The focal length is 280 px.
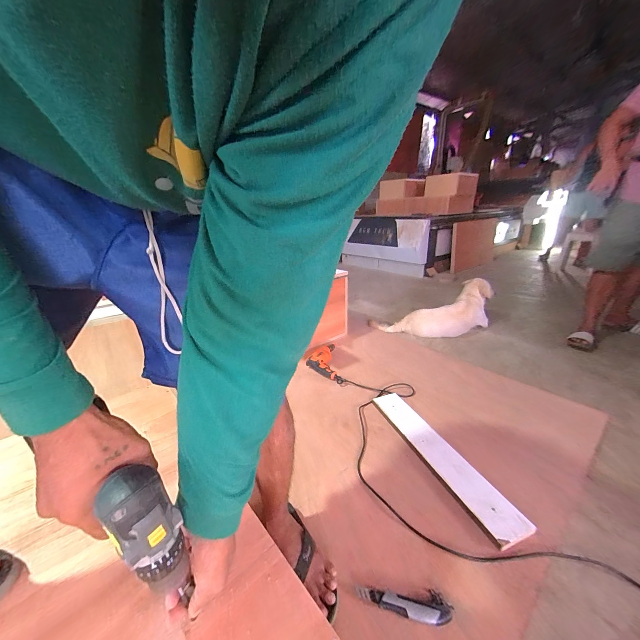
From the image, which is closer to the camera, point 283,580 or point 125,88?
point 125,88

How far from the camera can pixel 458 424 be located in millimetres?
1016

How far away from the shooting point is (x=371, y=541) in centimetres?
66.5

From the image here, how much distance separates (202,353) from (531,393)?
1319mm

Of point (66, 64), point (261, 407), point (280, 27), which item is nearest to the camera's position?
point (280, 27)

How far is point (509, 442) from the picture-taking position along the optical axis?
0.904m

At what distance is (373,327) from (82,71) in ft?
6.062

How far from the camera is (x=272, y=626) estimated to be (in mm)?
351

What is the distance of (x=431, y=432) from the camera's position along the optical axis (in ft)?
3.126

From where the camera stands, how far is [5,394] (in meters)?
0.239

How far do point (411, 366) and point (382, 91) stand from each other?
1416 mm

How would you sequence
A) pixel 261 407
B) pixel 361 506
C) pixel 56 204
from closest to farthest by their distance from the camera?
pixel 261 407
pixel 56 204
pixel 361 506

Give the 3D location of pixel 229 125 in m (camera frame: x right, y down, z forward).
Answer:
(-0.046, -0.098, 0.139)

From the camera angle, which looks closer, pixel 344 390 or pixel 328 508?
pixel 328 508

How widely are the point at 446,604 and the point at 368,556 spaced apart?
16.6 centimetres

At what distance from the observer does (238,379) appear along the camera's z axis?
0.233m

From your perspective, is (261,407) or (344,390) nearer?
(261,407)

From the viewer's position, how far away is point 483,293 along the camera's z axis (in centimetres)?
180.2

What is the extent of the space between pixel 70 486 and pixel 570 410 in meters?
1.357

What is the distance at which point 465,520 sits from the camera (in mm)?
698

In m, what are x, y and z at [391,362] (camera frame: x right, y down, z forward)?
(0.383, 0.230, 1.484)

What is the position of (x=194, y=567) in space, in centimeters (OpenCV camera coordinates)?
(-14.7, 29.1, 32.4)

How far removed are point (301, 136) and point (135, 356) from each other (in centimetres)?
92.4
